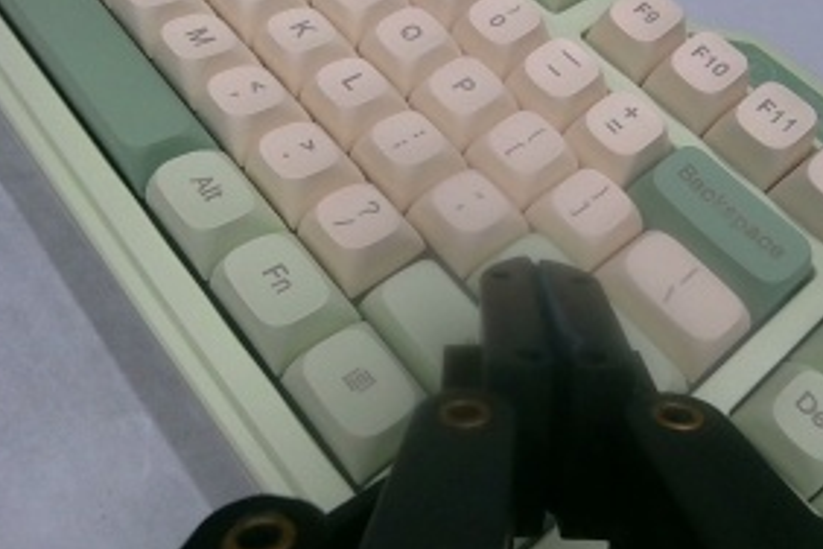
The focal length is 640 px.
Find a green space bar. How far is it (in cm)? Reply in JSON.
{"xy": [138, 121], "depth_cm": 12.1}
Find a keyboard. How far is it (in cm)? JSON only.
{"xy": [328, 124], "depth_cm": 13.0}
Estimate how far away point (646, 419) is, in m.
0.071
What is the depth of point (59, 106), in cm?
12.9
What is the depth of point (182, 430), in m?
0.122
